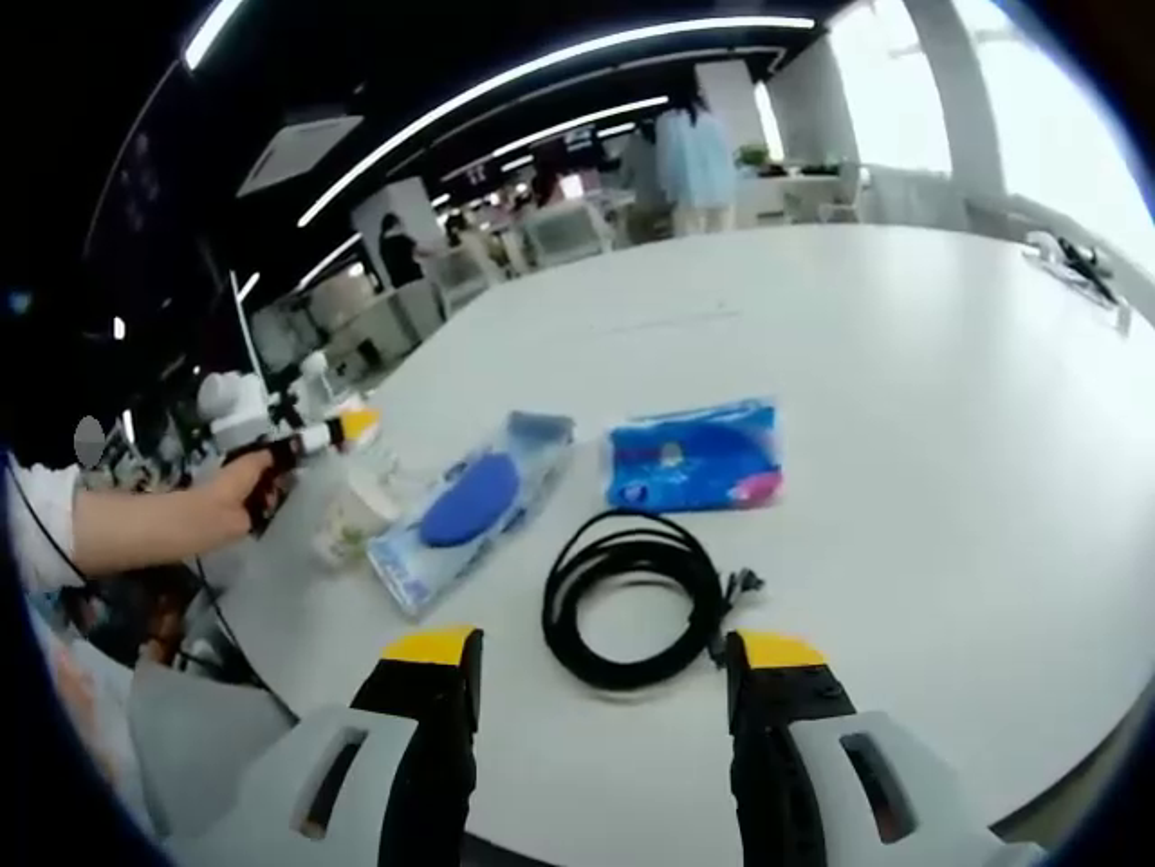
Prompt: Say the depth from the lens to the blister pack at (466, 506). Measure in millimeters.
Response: Somewhere near 317 mm.

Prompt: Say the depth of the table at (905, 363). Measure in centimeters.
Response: 29.2 cm from the camera.

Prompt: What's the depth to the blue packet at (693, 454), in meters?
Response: I'd estimate 0.283 m.

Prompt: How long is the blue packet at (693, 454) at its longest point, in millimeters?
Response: 128 mm or so.

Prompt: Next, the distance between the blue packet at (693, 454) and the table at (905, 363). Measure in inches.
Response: That's roughly 10.3 in.

